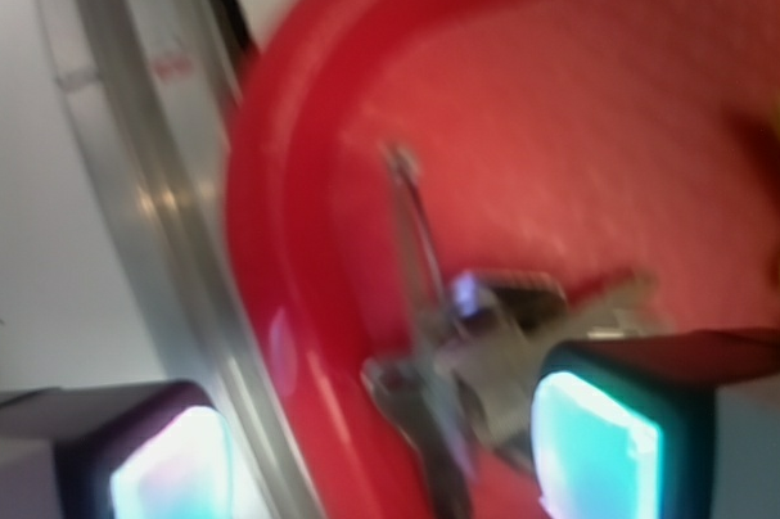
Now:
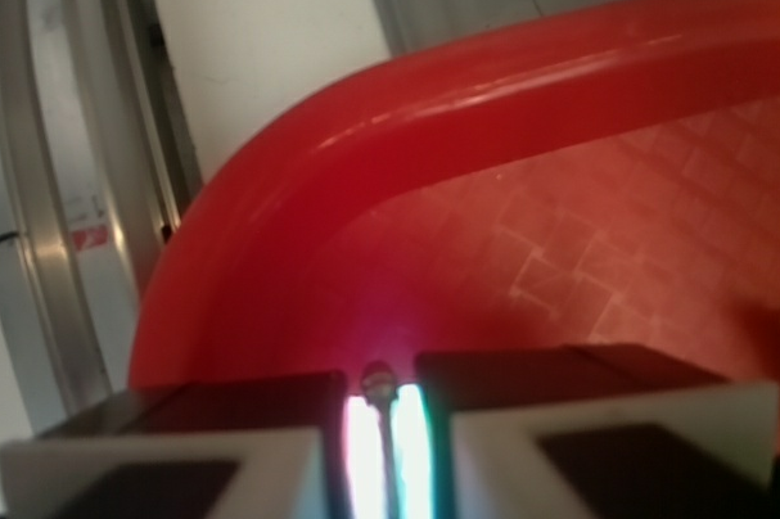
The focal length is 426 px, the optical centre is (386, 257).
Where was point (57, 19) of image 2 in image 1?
out of view
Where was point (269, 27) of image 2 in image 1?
out of view
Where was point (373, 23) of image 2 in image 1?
out of view
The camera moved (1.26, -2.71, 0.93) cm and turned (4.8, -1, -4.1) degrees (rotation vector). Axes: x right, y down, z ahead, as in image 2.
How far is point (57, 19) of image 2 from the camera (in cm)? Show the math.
Match in image 1: out of view, so can't triangulate
Estimated depth ≈ 6.9 cm
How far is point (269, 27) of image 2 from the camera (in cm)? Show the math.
Match in image 1: out of view, so can't triangulate
Estimated depth ≈ 8.3 cm
